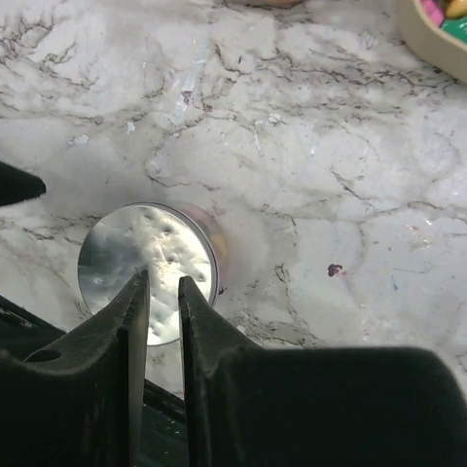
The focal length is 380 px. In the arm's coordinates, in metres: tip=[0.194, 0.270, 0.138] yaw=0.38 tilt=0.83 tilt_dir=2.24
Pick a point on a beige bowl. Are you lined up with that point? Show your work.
Beige bowl: pixel (433, 44)
Where the gripper would land, going straight down: (201, 263)
Gap right in the picture: about 0.114 m
Gap up in the picture: about 0.111 m
Picture right, in the arm's axes = (cos(yaw), sin(yaw)) = (cos(0.38), sin(0.38)) = (0.929, 0.371)
Picture up, in the arm's axes = (-sin(yaw), cos(yaw)) = (-0.371, 0.929)
Move = gap right * picture right + gap up * picture up = 0.114 * (0.929, 0.371) + 0.111 * (-0.371, 0.929) = (0.065, 0.145) m
Target = tip + move = (0.194, 0.270) + (0.065, 0.145) = (0.259, 0.415) m
Distance to move = sqrt(0.065^2 + 0.145^2) = 0.159 m
Lined up (within 0.02 m)? 0.159 >= 0.02, so no
